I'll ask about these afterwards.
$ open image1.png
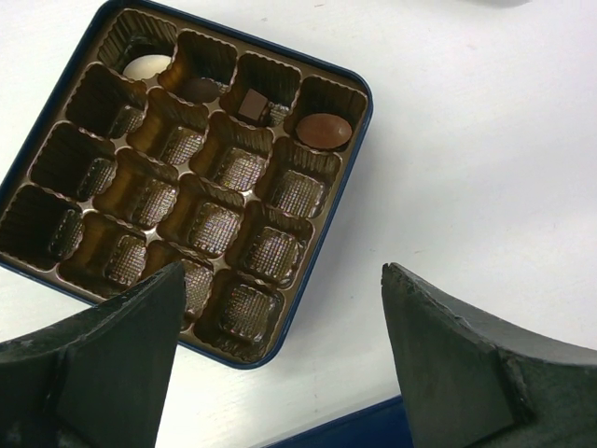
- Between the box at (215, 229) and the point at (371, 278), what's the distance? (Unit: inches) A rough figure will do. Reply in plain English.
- It comes to 4 in.
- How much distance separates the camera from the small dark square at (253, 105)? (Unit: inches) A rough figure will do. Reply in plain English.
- Roughly 11 in.
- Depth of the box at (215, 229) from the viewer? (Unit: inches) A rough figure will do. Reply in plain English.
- Depth: 11 in.
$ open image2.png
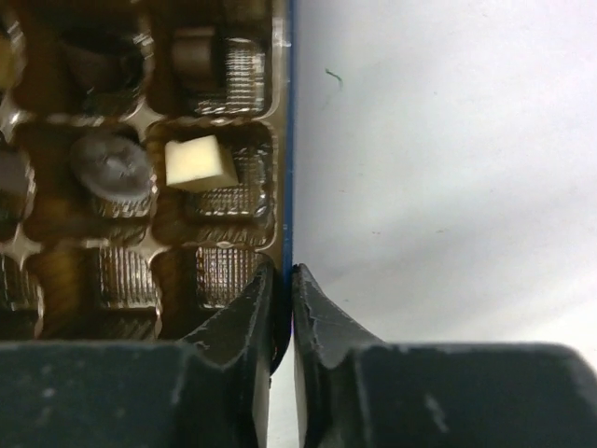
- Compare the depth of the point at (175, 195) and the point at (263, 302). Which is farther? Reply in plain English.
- The point at (175, 195) is the farther one.
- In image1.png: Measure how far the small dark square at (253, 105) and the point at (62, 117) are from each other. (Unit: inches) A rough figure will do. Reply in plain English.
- The distance is about 5 in.
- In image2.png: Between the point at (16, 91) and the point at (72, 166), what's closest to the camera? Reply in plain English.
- The closer one is the point at (16, 91).
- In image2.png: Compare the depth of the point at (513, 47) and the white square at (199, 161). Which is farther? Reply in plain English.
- The point at (513, 47) is the farther one.
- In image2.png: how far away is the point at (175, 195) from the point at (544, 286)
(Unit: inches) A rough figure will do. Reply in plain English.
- That's roughly 7 in.
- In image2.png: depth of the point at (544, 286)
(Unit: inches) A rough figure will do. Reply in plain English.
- Roughly 8 in from the viewpoint.
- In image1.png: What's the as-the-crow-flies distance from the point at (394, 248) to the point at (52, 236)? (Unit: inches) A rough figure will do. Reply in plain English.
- About 9 in apart.
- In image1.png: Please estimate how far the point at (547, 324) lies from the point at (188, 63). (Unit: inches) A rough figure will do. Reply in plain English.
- My estimate is 12 in.
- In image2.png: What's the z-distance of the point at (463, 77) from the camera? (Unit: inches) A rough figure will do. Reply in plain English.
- Depth: 7 in.
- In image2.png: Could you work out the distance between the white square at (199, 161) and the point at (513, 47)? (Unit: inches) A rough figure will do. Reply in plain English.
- roughly 6 in
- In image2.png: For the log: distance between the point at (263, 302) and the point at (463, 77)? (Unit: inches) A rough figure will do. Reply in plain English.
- Roughly 6 in in a straight line.
